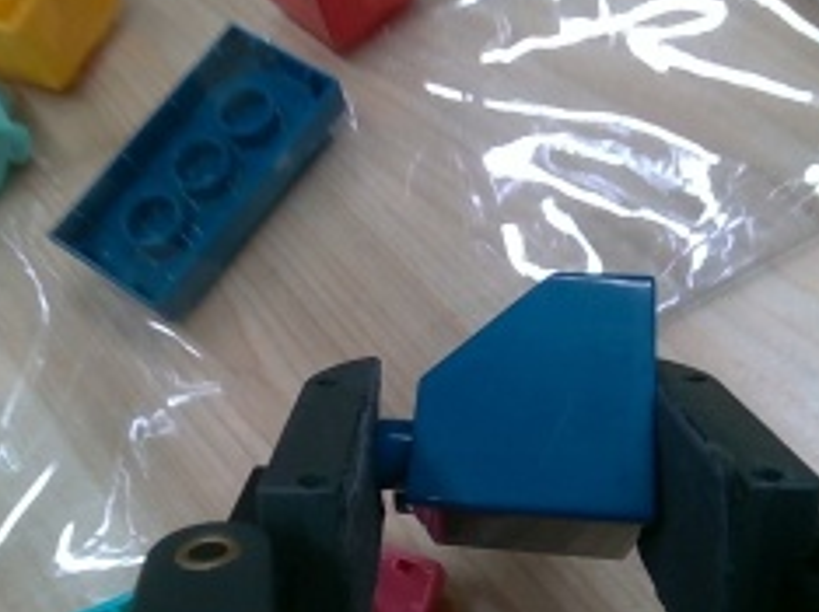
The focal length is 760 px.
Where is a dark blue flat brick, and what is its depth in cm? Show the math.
Position in the image: (190, 173)
Opposite edges: (114, 280), (300, 62)
Size in pixels = √((300 - 114)² + (280 - 62)²) = 287 px
Actual size ≈ 6.3 cm
Distance from the camera = focal length × actual size / size in pixels = 760 × 6.3 / 287 = 16.7 cm
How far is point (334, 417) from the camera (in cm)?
8.8
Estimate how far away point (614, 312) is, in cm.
9.6
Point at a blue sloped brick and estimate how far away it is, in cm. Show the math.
Position in the image: (540, 410)
Opposite edges: (415, 409), (653, 417)
Size in pixels = √((653 - 415)² + (417 - 409)²) = 238 px
Actual size ≈ 2.9 cm
Distance from the camera = focal length × actual size / size in pixels = 760 × 2.9 / 238 = 9.3 cm
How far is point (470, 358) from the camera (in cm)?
9.6
